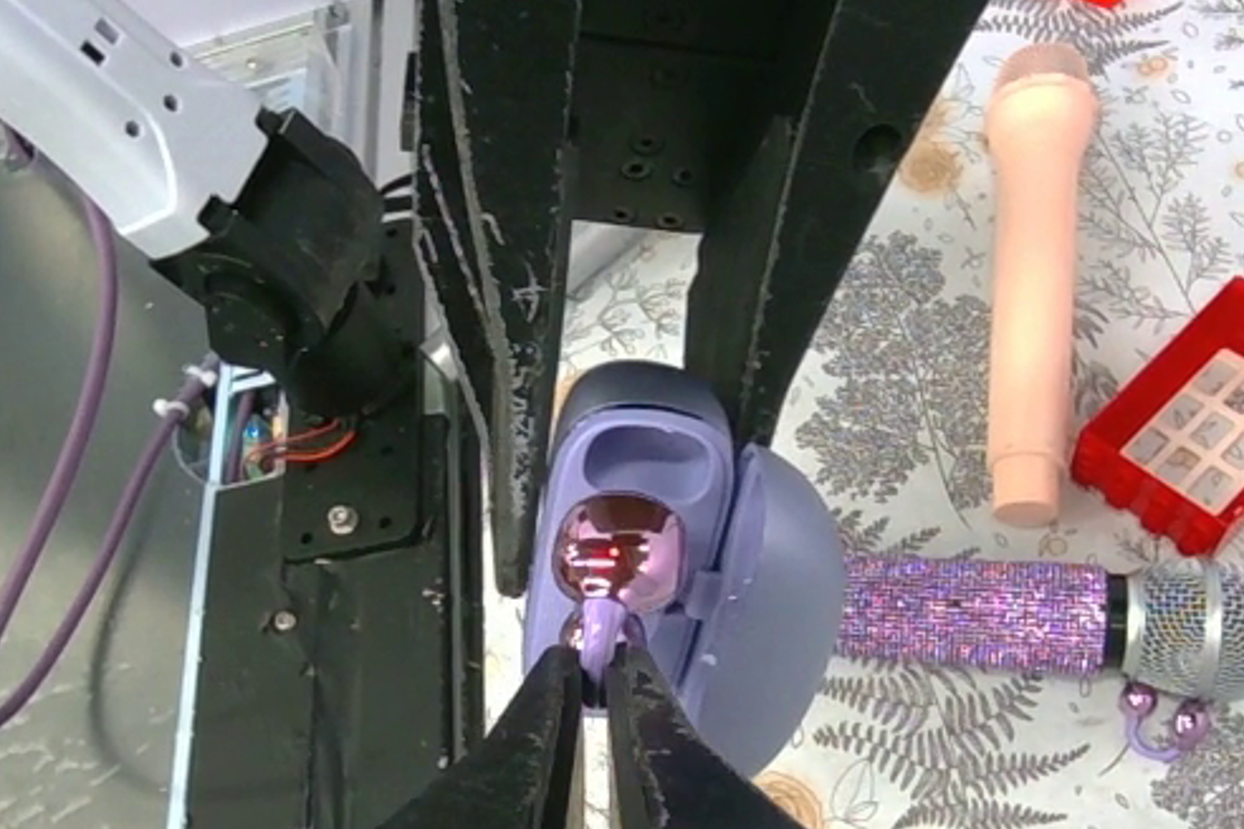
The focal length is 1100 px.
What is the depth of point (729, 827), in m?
0.085
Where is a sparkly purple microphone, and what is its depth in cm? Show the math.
Location: (1184, 623)
Edge pixels: (1057, 673), (1070, 565)
Span in pixels = sqrt((1070 - 1057)**2 + (673 - 565)**2) = 109 px
True span ~ 3.9 cm
Depth = focal length * true span / span in pixels = 1100 * 3.9 / 109 = 39.4 cm
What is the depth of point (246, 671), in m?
0.499
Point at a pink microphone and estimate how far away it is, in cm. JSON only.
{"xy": [1042, 107], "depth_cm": 48.1}
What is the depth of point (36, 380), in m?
0.622
